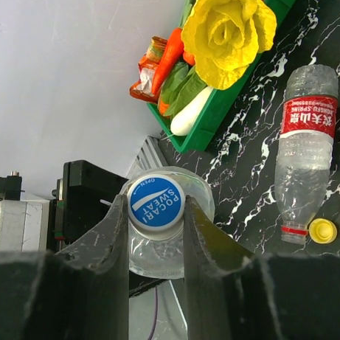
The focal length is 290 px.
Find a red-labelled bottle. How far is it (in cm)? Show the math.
Location: (304, 144)
Edge pixels: (292, 243), (316, 65)
Apparent size = √((316 - 292)² + (243 - 65)²) = 180 px
Physical size ≈ 22.5 cm
Depth = focal length · physical size / apparent size = 290 · 22.5 / 180 = 36.2 cm
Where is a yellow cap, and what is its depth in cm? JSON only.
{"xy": [323, 230], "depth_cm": 36.2}
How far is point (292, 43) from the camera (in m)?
0.465
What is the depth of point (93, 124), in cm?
77.1
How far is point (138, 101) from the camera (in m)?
0.767
